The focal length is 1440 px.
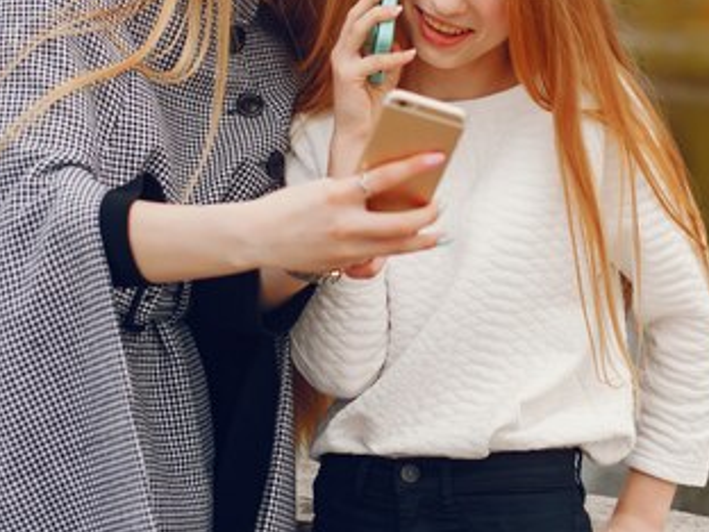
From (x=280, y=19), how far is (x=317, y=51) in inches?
2.4

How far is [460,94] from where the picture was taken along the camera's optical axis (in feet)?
4.70

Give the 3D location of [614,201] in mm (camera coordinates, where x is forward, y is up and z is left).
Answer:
(1377, 62, -250)

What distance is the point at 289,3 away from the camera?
1.51m

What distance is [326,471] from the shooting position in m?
1.40

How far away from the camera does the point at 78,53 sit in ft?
4.18

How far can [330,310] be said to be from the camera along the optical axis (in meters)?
1.34

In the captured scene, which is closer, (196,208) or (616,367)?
(196,208)

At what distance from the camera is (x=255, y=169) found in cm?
138

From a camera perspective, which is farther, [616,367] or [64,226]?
[616,367]

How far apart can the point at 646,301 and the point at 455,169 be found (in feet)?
0.74

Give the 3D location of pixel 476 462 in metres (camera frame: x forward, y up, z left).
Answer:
(1.34, -0.18, -0.11)

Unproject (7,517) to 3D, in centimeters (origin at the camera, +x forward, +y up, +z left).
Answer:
(120, -20, 28)

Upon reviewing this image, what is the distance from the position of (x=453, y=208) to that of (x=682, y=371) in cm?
28

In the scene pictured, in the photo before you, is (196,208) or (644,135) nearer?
(196,208)

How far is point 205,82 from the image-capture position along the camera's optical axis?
1.38 metres

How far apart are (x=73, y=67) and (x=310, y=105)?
0.89ft

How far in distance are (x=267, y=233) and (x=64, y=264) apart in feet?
0.59

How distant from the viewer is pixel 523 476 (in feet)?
4.40

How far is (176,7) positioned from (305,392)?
1.34 ft

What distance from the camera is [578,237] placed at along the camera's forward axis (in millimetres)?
1379
